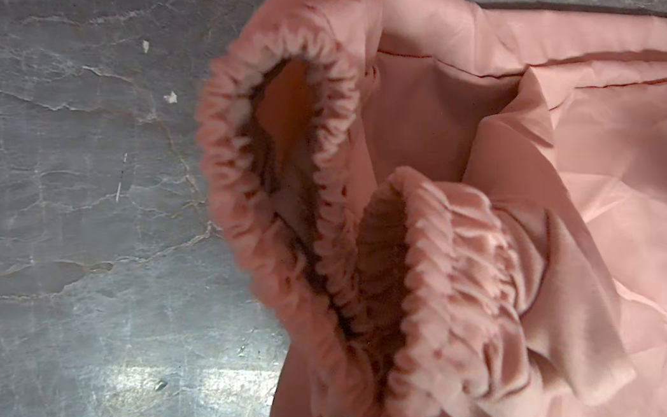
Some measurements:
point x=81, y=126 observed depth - 24.8 centimeters.
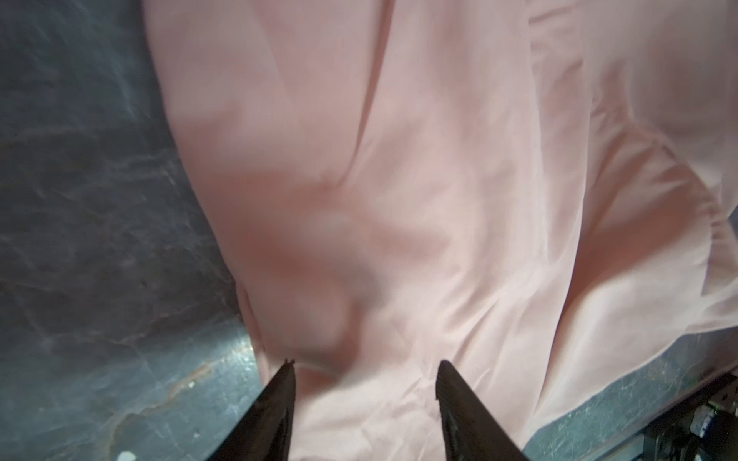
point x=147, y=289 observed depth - 11.4 centimeters.
